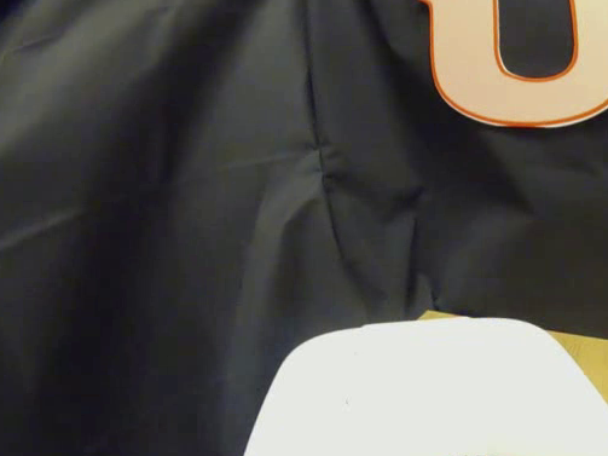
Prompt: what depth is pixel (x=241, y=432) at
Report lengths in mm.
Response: 619 millimetres

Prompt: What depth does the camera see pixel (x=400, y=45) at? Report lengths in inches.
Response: 23.0 inches

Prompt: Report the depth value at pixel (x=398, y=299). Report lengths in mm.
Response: 681 millimetres

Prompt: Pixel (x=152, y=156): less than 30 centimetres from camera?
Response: No

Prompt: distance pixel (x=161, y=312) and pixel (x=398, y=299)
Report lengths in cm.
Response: 42.0 centimetres

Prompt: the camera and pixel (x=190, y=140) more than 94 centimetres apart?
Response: No

